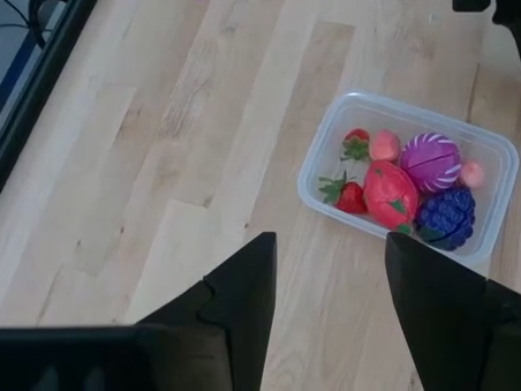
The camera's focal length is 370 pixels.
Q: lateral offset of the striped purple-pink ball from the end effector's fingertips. For the fingers to line up with the striped purple-pink ball, the hand should shift 0.103 m right.
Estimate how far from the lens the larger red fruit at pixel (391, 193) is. The larger red fruit at pixel (391, 193) lies at roughly 0.322 m from the camera.
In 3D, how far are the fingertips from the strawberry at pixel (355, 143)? From the fingertips, the distance to the strawberry at pixel (355, 143) comes to 0.281 m.
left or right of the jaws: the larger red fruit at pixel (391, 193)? In the photo, the larger red fruit at pixel (391, 193) is found to the right of the gripper.
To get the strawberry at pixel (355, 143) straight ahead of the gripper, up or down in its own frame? To aim directly at the strawberry at pixel (355, 143), the end effector must shift, in its own frame, down.
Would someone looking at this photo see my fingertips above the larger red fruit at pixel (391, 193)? No.
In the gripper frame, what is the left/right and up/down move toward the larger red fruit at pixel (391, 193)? In the gripper's own frame, pointing the fingers straight at the larger red fruit at pixel (391, 193) calls for a shift of 0.067 m right and 0.059 m down.
